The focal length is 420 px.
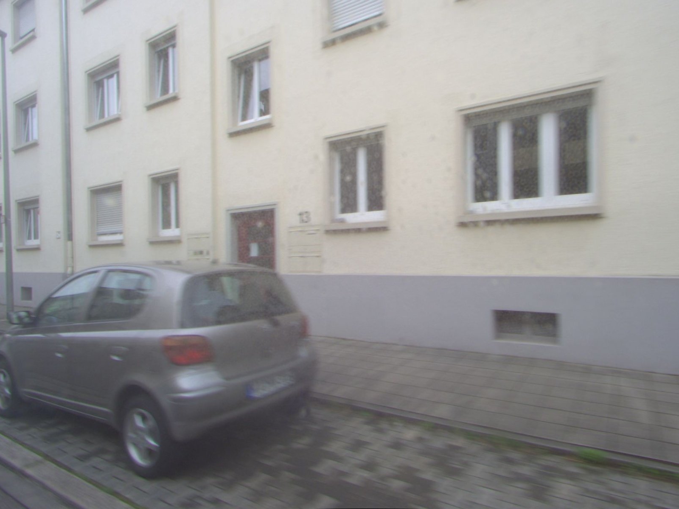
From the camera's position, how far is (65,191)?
12516 millimetres

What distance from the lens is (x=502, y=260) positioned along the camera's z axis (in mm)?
5481

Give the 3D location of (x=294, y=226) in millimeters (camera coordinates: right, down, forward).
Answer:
(-798, -492, 7660)

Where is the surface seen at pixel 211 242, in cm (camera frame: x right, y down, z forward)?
(-269, -23, 904)

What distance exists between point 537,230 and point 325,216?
3.45 meters

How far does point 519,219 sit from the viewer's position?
527 cm

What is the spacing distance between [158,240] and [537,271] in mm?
8394

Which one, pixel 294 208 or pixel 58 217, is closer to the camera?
pixel 294 208

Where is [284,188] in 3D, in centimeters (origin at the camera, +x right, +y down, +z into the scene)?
(-102, -119, 800)

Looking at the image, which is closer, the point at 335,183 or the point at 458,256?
the point at 458,256

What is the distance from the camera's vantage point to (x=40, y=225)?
48.0 ft

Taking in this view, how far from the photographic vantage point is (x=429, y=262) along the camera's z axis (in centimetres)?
611

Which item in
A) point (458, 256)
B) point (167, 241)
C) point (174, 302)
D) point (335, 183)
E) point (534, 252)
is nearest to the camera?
point (174, 302)

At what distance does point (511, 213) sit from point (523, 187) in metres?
5.56

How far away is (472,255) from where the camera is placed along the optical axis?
5.74 meters

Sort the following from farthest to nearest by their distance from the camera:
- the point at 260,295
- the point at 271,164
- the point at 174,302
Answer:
the point at 271,164
the point at 260,295
the point at 174,302

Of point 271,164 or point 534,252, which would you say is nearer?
point 534,252

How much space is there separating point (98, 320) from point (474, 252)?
4478 mm

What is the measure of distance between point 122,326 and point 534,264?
4.64 metres

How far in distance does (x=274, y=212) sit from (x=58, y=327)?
502 cm

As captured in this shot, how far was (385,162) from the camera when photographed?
6.44 m

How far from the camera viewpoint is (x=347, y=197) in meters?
8.20

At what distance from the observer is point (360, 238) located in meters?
6.82
